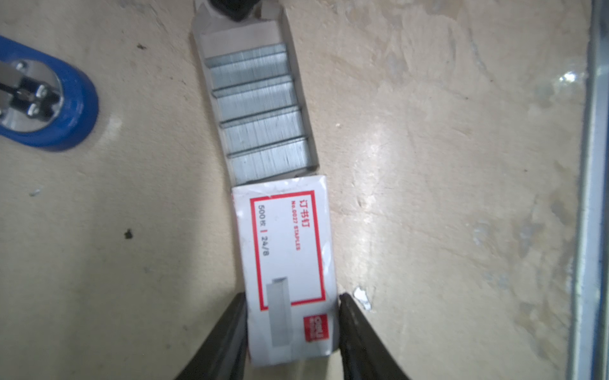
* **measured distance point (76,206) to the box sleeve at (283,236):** 9.2 cm
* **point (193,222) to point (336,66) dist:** 9.5 cm
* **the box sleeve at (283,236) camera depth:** 8.5 cm
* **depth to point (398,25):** 10.5 cm
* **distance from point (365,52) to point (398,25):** 2.1 cm
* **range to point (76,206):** 8.8 cm
